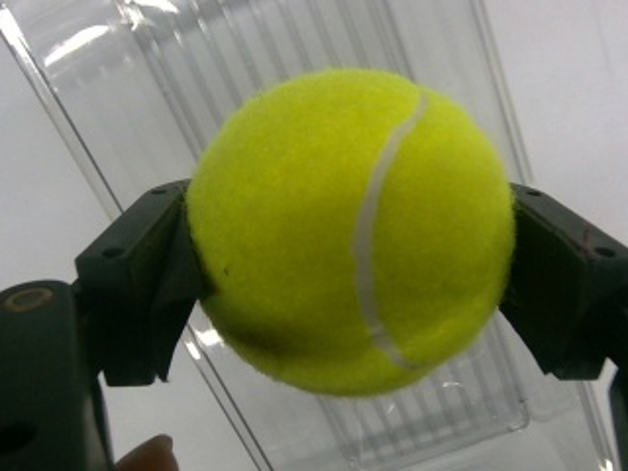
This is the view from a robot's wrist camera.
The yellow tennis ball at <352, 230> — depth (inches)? 3.0 in
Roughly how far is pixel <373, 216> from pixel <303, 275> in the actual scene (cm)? 1.7 cm
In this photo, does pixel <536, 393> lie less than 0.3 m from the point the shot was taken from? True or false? True
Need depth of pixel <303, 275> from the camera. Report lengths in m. 0.080 m
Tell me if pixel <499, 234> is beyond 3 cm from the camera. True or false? True
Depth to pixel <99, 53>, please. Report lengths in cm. 16.3 cm
